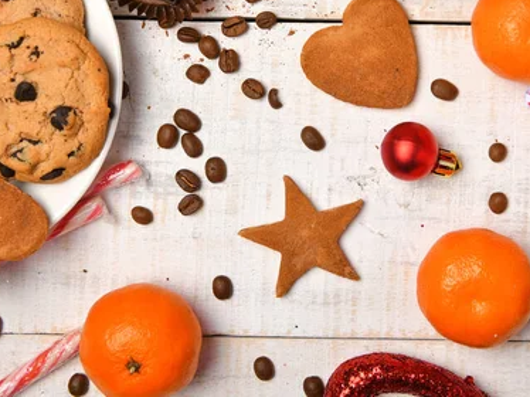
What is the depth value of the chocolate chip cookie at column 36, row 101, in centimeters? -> roughly 64.7 cm
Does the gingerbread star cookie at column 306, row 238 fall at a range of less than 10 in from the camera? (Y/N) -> N
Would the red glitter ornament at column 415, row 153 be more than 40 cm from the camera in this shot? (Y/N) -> Y
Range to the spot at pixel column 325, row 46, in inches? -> roughly 27.5 in
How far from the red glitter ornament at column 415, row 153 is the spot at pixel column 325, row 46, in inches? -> roughly 3.0 in
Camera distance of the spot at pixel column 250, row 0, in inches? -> roughly 27.7 in
